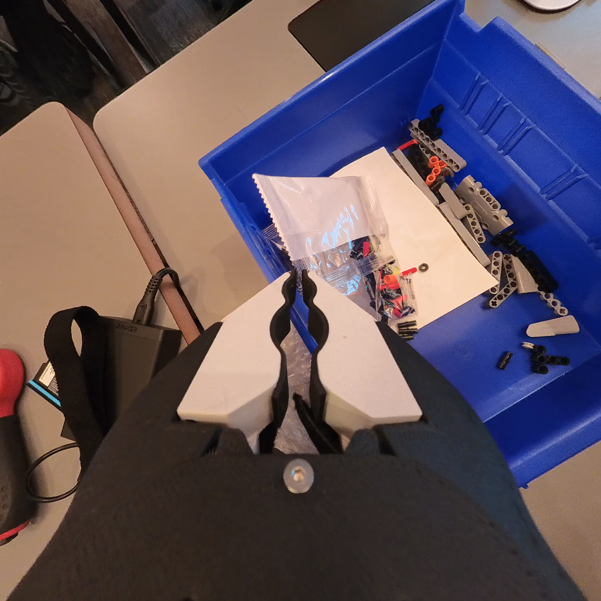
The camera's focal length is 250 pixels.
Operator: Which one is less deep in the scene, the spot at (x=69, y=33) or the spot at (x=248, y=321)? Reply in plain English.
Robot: Comparing the spot at (x=69, y=33) and the spot at (x=248, y=321), the smaller distance from the camera belongs to the spot at (x=248, y=321).
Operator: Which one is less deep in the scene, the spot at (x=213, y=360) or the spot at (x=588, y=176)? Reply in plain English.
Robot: Comparing the spot at (x=213, y=360) and the spot at (x=588, y=176), the smaller distance from the camera belongs to the spot at (x=213, y=360).
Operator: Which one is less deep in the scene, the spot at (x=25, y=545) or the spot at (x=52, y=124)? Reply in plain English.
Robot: Comparing the spot at (x=25, y=545) and the spot at (x=52, y=124), the smaller distance from the camera belongs to the spot at (x=25, y=545).
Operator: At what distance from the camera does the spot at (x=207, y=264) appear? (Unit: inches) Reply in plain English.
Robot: The image puts the spot at (x=207, y=264) at a depth of 10.8 in.
